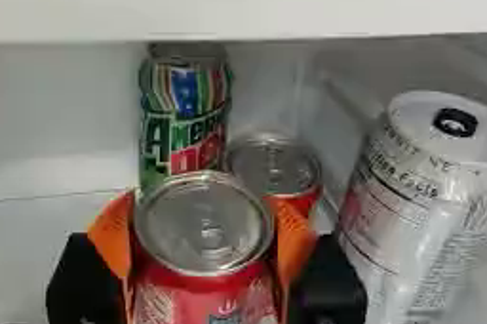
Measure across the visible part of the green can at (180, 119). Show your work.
True span ≈ 6.1 cm
Endpoints: (139, 119), (227, 119)
Span in pixels = 227 - 139 = 88 px
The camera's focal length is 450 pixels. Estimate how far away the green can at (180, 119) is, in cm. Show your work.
Distance = focal length × true span / span in pixels = 450 × 6.1 / 88 = 31.2 cm
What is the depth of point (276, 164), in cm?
24.5
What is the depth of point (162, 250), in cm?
13.7
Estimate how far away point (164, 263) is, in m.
0.133
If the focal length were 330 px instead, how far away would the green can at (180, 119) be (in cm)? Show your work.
Distance = focal length × true span / span in pixels = 330 × 6.1 / 88 = 22.9 cm
